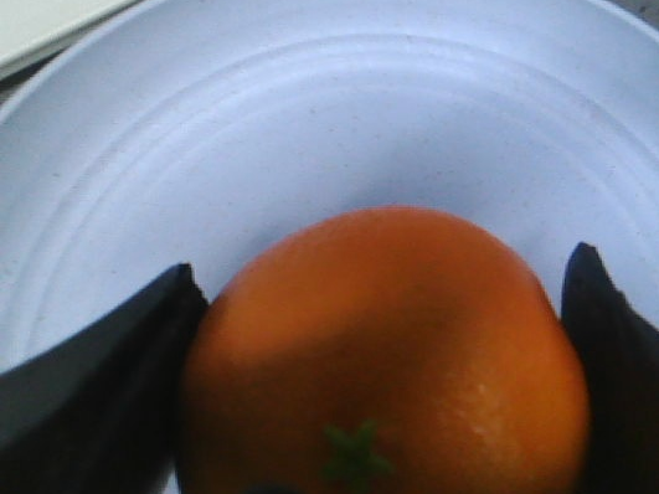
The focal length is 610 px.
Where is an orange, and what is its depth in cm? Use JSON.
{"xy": [387, 345], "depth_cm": 8.7}
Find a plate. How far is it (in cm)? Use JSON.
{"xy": [293, 88], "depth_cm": 18.2}
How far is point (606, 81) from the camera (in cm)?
17.4
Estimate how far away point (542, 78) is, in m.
0.180
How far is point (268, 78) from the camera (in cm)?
18.1
